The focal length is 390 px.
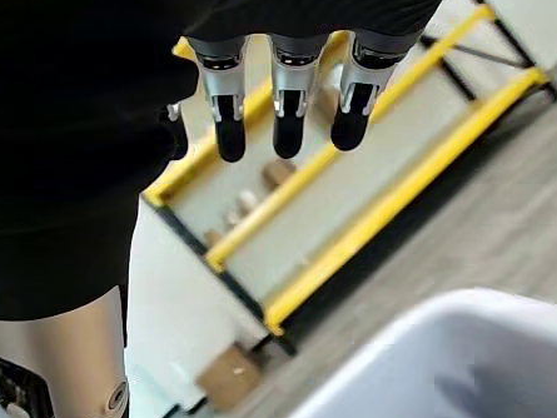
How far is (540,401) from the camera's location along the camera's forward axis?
20.7 centimetres

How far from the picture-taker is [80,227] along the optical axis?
0.06m

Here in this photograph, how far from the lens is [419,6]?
0.313ft

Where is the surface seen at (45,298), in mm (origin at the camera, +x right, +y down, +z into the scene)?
(-39, 15, 63)

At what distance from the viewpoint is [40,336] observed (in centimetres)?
6.6

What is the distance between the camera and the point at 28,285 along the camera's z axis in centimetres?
6.1

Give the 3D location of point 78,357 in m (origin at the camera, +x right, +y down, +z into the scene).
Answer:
(-0.038, 0.028, 0.072)

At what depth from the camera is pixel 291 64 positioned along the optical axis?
14.9cm

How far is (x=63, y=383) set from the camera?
0.239 feet

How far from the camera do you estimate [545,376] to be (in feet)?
0.66

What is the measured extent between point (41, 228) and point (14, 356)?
2.9cm

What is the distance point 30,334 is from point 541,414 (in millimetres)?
244

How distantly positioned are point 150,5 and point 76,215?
0.102ft

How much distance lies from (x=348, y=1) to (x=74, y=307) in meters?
0.08

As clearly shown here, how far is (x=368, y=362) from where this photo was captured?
0.836 ft

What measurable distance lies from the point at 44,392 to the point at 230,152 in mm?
141

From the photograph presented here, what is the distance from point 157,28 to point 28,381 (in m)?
0.07

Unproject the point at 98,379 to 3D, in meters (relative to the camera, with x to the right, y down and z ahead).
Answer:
(-0.038, 0.036, 0.079)
